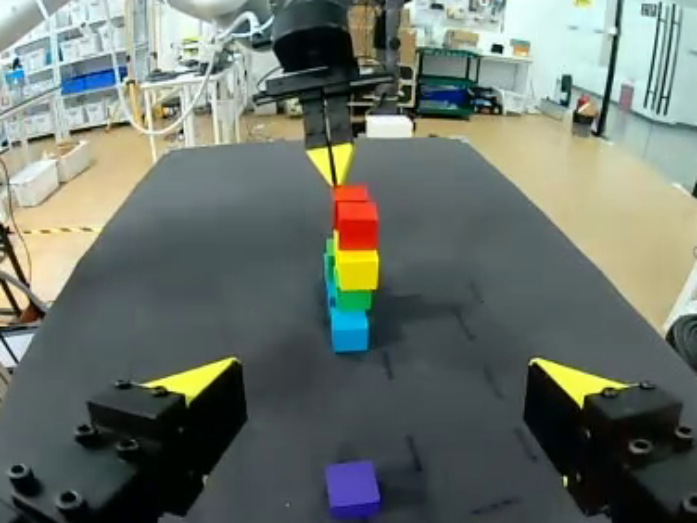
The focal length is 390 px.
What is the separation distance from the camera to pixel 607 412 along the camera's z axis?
0.193 feet

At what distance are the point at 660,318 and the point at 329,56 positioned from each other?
179.5 cm

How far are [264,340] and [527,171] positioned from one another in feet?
9.165

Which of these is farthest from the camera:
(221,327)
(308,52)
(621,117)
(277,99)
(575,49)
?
(575,49)

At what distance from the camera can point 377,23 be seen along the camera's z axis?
2.292m

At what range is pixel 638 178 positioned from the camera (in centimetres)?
260.8

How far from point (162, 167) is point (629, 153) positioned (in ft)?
13.749

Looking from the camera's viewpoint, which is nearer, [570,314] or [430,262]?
[570,314]

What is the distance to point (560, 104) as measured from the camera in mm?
4058

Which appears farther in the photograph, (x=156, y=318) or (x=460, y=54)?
(x=460, y=54)

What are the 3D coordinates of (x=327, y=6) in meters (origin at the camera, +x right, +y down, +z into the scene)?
(-0.024, -0.209, 0.275)

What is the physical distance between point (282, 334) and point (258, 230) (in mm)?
197

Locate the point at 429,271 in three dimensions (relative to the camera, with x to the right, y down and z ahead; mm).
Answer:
(91, 12, 440)

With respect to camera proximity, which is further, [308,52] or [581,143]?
[581,143]

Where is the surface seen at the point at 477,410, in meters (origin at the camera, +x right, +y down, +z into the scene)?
(0.099, 0.121, 0.285)

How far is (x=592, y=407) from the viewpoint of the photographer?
64mm

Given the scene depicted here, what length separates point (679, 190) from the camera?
8.085 feet

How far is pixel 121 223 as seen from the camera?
21.03 inches

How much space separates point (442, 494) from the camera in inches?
9.02

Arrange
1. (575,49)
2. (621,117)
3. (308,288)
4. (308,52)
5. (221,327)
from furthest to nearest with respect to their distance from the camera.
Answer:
(575,49) → (621,117) → (308,288) → (221,327) → (308,52)

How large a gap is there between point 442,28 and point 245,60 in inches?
87.13

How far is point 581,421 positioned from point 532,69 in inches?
202.77

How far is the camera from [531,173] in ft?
8.631
